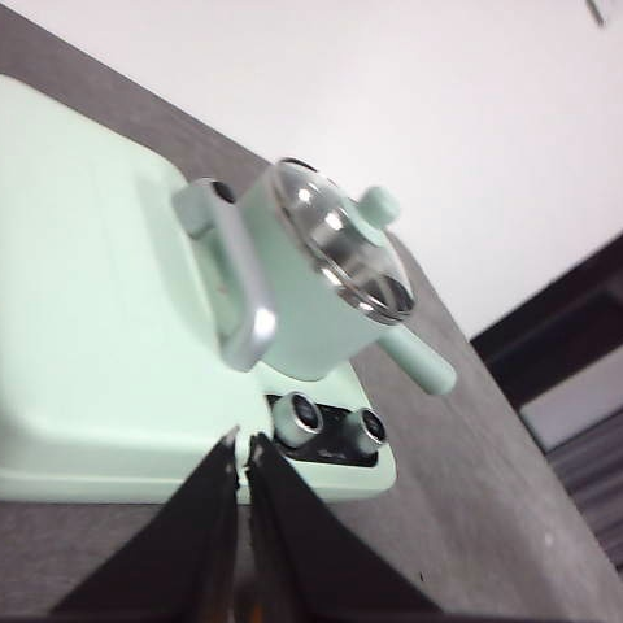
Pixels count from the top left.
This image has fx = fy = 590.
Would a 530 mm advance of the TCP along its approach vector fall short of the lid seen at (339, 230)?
No.
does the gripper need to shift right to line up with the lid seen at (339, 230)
Yes.
